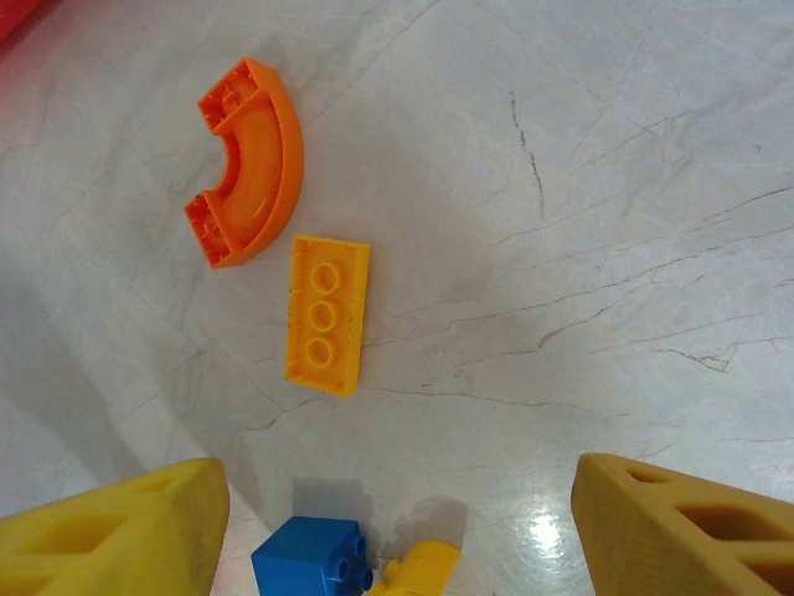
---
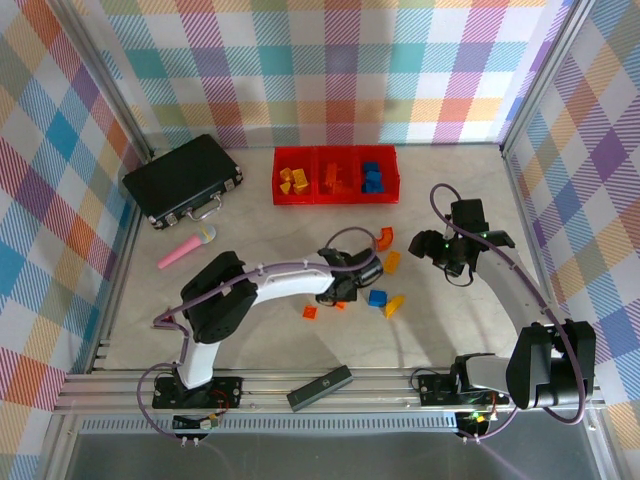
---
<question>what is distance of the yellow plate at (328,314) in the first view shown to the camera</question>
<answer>20.7 cm</answer>
